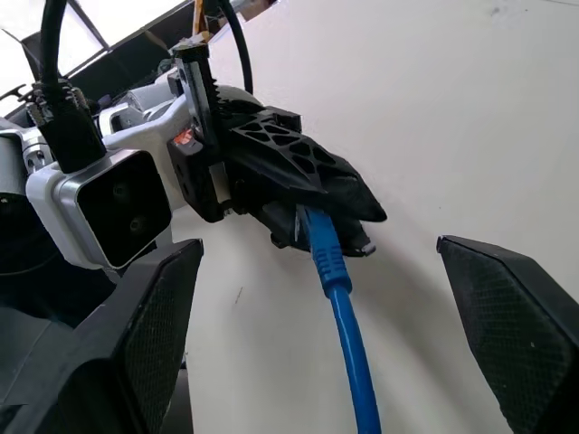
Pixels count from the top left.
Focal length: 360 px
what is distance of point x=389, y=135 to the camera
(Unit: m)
0.277 meters

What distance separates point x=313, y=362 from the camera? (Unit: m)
0.190 meters

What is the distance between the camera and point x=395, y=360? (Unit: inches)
6.8 inches

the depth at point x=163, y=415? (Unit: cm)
7.2 centimeters

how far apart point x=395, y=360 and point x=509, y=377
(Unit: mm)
109 millimeters

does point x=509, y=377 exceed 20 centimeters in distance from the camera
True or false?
false

